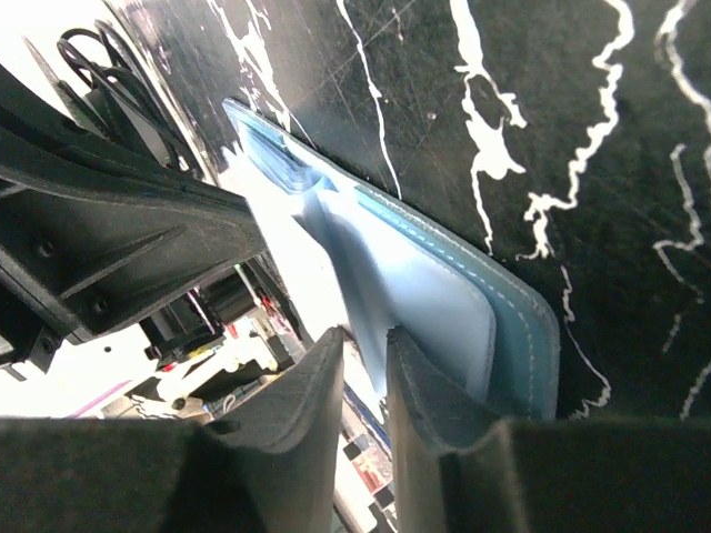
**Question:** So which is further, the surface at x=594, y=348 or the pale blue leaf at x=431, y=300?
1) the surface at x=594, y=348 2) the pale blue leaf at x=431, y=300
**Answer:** 2

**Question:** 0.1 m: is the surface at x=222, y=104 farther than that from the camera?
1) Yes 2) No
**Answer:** 1

